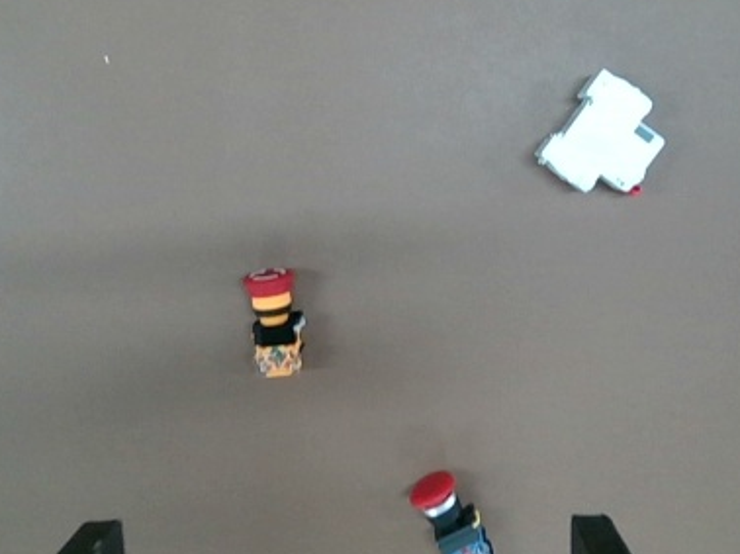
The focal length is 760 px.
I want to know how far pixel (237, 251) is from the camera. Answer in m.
0.588m
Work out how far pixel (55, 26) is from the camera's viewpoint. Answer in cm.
56.8cm
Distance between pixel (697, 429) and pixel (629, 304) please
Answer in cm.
11.5cm
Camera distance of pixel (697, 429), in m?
0.585m
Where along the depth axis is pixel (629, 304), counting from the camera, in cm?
57.3cm
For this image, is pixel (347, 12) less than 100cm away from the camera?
Yes
